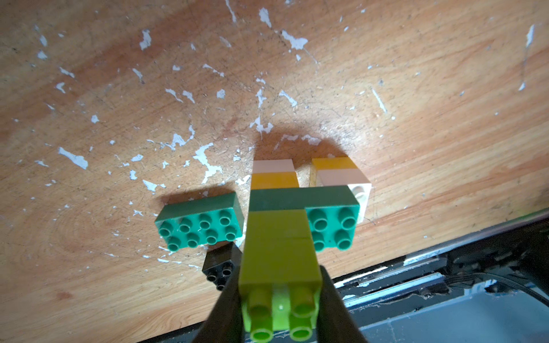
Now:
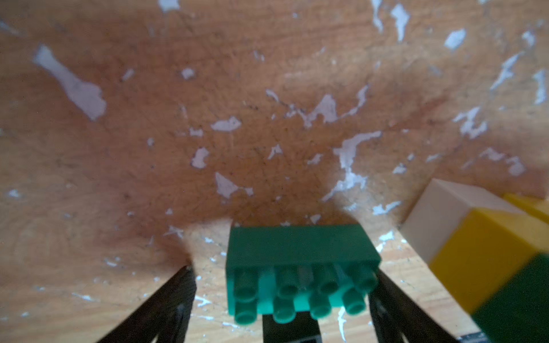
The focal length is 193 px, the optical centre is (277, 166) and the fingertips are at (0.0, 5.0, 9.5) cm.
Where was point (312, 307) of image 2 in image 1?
[206, 235]
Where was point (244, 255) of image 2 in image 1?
[164, 216]
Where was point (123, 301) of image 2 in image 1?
[129, 255]
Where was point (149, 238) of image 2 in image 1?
[127, 218]
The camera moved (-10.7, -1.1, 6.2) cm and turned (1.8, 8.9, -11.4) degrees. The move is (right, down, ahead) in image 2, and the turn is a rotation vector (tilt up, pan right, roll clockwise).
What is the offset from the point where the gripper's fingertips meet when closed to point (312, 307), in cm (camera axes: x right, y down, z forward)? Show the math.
Match in image 1: (206, 235)
Lens distortion: small
With the camera's turn undone = (206, 235) rotated by (-1.8, -8.9, 11.4) degrees = (154, 228)
Parallax in x = 154 - 312 = -158 px
Pixels from centre = 154 - 277 = -123 px
Depth = (focal length · move right - pixels from centre · move ahead) / parallax = (193 · (-10.7) - (-123) · 6.2) / (-158) = (-2065.1 - (-762.6)) / (-158) = -1302.5 / (-158) = 8.2 cm
Right of the camera ≈ 1.5 cm
Down from the camera ≈ 5.6 cm
Offset = (right, down, depth) - fingertips = (1.5, 5.6, 8.2) - (0.0, 5.0, 9.5) = (1.5, 0.6, -1.3) cm
Between the fingers? yes
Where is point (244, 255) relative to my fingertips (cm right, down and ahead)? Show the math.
Match in image 1: (164, 216)
Lens distortion: small
With the camera's turn undone = (164, 216) rotated by (-1.8, -8.9, 11.4) degrees = (109, 199)
Parallax in x = 109 - 244 = -135 px
Pixels from centre = 109 - 277 = -168 px
Depth = (focal length · move right - pixels from centre · move ahead) / parallax = (193 · (-10.7) - (-168) · 6.2) / (-135) = (-2065.1 - (-1041.6)) / (-135) = -1023.5 / (-135) = 7.6 cm
Right of the camera ≈ -1.3 cm
Down from the camera ≈ 3.3 cm
Offset = (right, down, depth) - fingertips = (-1.3, 3.3, 7.6) - (0.0, 5.0, 9.5) = (-1.3, -1.7, -1.9) cm
Between the fingers? no
